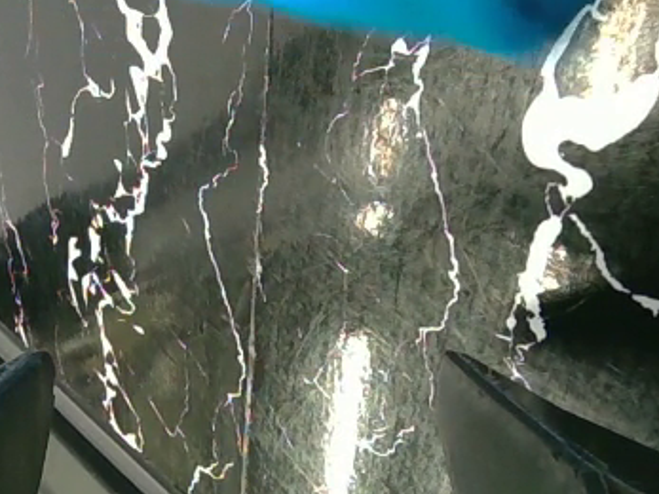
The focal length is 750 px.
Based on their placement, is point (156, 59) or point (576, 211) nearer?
point (576, 211)

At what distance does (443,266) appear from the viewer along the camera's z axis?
6.36 inches

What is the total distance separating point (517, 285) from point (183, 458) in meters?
0.167

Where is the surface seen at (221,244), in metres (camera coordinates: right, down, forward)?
(-0.032, -0.001, 0.214)

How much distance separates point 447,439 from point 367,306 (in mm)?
44

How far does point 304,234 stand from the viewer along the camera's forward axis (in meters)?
0.188

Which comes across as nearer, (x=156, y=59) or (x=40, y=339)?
(x=156, y=59)

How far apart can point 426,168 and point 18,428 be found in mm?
94

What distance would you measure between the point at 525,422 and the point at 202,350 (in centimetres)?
14.9

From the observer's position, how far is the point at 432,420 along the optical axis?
0.178m

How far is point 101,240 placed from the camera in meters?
0.263

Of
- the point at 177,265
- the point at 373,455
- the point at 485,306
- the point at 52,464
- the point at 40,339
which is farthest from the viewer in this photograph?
the point at 52,464

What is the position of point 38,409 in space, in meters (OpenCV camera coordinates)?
(-0.054, 0.030, 0.133)

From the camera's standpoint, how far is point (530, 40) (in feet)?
0.428

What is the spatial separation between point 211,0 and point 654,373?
130 millimetres

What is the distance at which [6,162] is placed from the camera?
30.0 centimetres

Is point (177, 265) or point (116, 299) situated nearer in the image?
point (177, 265)

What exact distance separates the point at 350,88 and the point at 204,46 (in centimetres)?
5.0

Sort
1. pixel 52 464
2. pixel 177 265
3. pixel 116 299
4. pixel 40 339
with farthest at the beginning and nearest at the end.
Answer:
1. pixel 52 464
2. pixel 40 339
3. pixel 116 299
4. pixel 177 265

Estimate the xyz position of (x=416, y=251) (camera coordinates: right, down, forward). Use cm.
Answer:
(1.9, 0.1, 16.5)

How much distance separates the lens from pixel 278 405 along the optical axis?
0.218 m

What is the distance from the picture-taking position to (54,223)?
0.939 ft

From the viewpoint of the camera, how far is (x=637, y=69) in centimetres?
12.4
